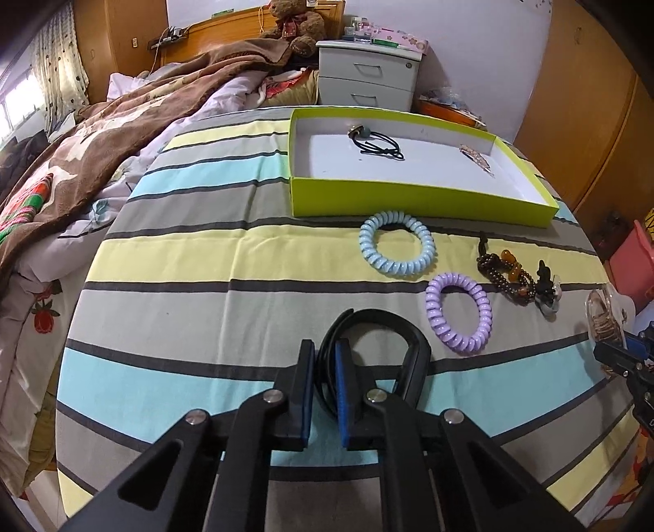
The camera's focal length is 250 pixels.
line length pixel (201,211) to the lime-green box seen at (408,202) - 161 millimeters.
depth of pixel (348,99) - 820 millimeters.
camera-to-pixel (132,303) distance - 136 millimeters.
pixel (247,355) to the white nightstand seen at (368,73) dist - 1029 millimeters.
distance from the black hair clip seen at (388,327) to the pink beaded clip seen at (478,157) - 263 millimeters.
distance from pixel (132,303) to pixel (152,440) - 91 millimeters.
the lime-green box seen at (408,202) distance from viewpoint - 168 millimeters.
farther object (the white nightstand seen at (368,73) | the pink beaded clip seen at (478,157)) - The white nightstand.
